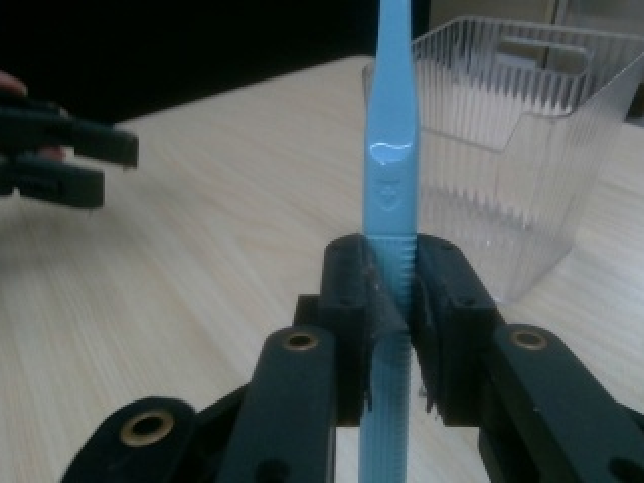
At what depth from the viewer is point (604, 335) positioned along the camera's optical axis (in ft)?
0.66

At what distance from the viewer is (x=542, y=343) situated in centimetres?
6.4

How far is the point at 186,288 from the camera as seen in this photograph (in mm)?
262

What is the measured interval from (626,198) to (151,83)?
0.66 meters

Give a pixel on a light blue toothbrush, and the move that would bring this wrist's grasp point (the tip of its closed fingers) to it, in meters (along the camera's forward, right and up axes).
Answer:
(391, 151), offset (-0.034, -0.003, 0.023)

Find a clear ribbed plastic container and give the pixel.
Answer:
(526, 129)

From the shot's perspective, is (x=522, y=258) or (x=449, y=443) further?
(x=522, y=258)

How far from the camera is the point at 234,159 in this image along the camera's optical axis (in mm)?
395

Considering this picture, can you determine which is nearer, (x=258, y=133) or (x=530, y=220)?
(x=530, y=220)

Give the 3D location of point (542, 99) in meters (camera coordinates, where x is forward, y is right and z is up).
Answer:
(0.237, 0.124, 0.080)

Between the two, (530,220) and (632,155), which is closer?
(530,220)

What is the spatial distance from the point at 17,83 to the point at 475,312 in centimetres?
35.4

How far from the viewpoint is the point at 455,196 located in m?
0.21

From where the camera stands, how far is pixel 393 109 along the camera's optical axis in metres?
0.08

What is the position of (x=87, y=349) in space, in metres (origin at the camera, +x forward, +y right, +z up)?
(0.232, -0.121, -0.056)

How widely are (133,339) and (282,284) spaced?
8.3 cm

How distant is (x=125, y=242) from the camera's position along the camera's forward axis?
1.012 feet

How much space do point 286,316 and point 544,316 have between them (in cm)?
13.2

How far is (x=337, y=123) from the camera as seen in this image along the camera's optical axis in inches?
17.16
